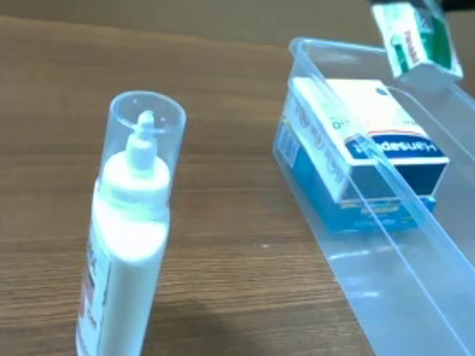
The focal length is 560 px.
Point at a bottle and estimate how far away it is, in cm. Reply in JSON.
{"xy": [130, 222], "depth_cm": 21.5}
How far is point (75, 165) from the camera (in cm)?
39.7
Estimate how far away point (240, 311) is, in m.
0.322
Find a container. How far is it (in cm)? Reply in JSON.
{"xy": [432, 277], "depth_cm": 27.2}
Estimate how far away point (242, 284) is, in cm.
34.1
